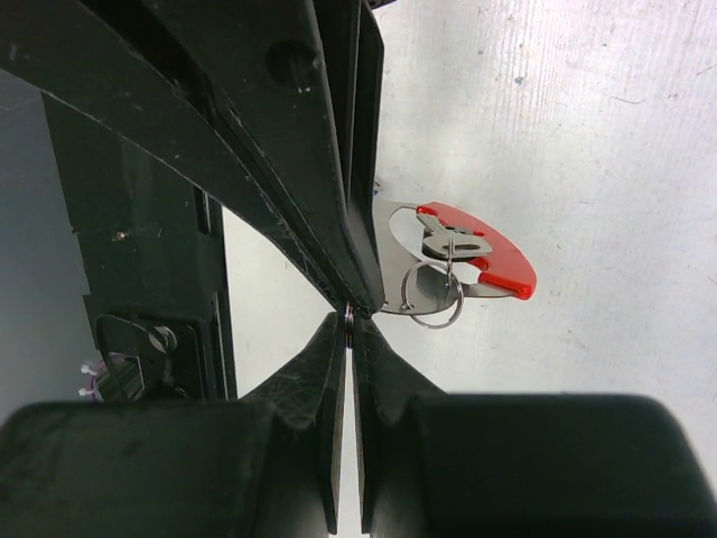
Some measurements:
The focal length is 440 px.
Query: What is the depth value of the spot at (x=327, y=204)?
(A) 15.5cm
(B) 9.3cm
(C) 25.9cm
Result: B
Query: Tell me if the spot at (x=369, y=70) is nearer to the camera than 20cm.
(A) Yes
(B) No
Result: A
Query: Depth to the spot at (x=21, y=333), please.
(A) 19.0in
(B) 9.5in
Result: A
